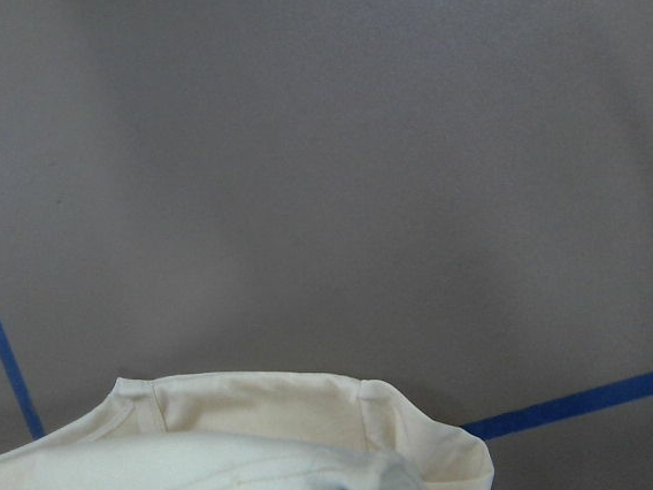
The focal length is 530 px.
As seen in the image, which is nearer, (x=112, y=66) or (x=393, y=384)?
(x=393, y=384)

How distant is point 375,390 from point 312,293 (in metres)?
0.056

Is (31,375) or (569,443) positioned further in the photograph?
(31,375)

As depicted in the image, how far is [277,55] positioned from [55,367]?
219 millimetres

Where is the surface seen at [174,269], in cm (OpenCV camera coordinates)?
(-8.2, 1.3, 28.6)

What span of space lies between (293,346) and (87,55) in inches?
7.61

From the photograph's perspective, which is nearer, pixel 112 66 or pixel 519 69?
pixel 519 69

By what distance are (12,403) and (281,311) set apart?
0.606 feet

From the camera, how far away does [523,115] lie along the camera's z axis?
238mm

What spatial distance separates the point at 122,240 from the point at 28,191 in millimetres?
68

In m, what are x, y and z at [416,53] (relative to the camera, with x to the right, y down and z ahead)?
(0.042, -0.089, 0.247)

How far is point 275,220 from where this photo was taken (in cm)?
27.0

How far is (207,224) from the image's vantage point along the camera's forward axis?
0.279m

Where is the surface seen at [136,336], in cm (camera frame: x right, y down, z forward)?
(-10.6, 5.1, 29.5)

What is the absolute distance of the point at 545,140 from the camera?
23.7cm

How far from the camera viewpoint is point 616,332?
23.7cm

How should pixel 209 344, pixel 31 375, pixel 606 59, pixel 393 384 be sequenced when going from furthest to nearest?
pixel 31 375
pixel 209 344
pixel 393 384
pixel 606 59

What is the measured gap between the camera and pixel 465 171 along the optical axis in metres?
0.246

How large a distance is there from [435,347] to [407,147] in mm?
96

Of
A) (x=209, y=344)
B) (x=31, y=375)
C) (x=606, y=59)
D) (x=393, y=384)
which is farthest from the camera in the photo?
(x=31, y=375)

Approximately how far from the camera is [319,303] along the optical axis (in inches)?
10.52

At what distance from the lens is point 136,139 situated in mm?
285

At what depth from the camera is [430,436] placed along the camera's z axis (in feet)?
0.825
